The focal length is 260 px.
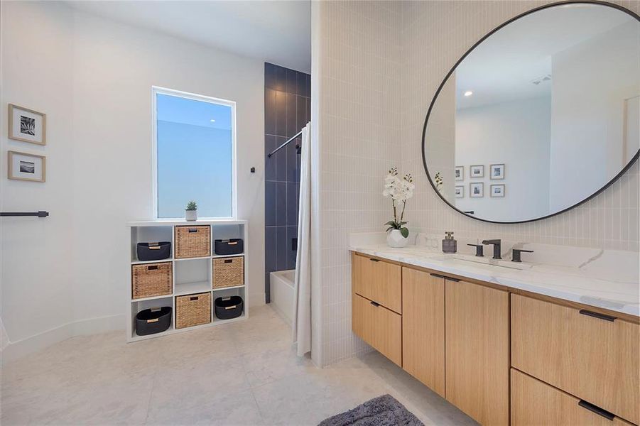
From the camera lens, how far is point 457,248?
1714mm

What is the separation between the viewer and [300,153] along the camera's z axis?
3.12 metres

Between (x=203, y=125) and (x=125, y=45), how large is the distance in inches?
36.9

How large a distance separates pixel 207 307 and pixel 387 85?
259cm

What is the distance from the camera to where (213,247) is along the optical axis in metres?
2.60

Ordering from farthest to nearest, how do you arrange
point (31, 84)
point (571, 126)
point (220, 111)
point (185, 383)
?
point (220, 111)
point (31, 84)
point (185, 383)
point (571, 126)

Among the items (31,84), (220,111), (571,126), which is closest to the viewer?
(571,126)

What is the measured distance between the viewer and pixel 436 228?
1880 mm

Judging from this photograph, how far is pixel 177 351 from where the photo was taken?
2.02 metres

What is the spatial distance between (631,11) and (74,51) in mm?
3763

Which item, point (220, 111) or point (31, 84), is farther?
point (220, 111)

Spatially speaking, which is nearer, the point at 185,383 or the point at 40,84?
the point at 185,383

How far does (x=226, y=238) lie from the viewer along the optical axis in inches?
113

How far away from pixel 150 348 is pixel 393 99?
283cm

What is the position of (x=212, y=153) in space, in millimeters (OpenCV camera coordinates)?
(-1227, -678, 2936)

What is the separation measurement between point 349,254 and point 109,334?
2.31 metres

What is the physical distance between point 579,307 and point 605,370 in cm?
18

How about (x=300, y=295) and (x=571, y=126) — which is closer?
(x=571, y=126)

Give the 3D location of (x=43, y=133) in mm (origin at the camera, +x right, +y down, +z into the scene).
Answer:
(-2260, -648, 2100)

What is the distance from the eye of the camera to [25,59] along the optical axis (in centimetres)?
200

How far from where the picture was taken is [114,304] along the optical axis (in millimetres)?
2426

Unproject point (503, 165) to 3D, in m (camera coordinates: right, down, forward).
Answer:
(1.10, -0.29, 1.54)

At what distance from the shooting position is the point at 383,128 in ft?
6.79
